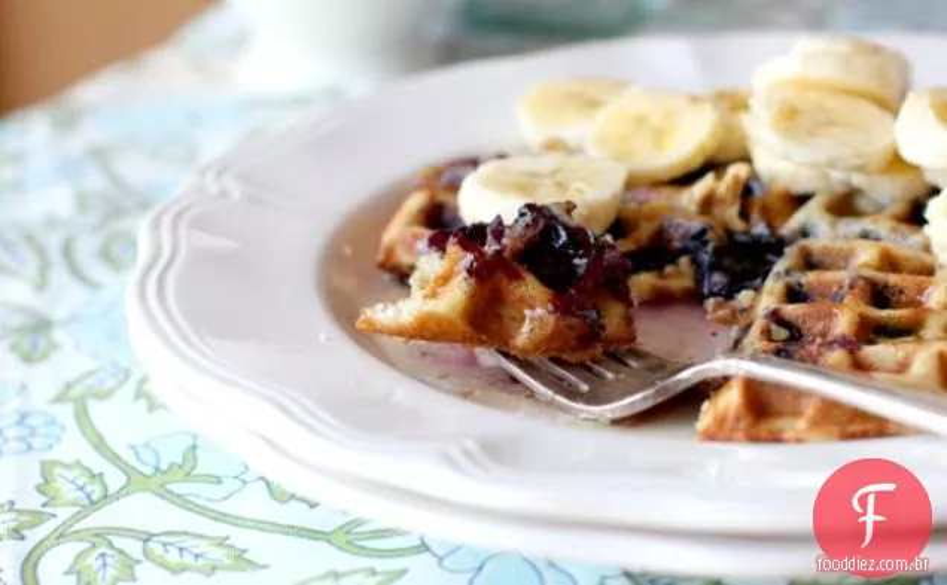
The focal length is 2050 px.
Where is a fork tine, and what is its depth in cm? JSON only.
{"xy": [538, 377], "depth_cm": 38.1}
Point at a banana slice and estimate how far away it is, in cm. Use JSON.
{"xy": [837, 179], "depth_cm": 43.3}
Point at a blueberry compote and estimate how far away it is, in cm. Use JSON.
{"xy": [545, 256], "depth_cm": 39.5}
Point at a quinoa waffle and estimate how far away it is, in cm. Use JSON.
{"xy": [636, 225], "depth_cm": 43.9}
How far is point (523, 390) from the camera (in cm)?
38.5
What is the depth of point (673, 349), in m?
0.405
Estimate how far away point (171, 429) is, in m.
0.397
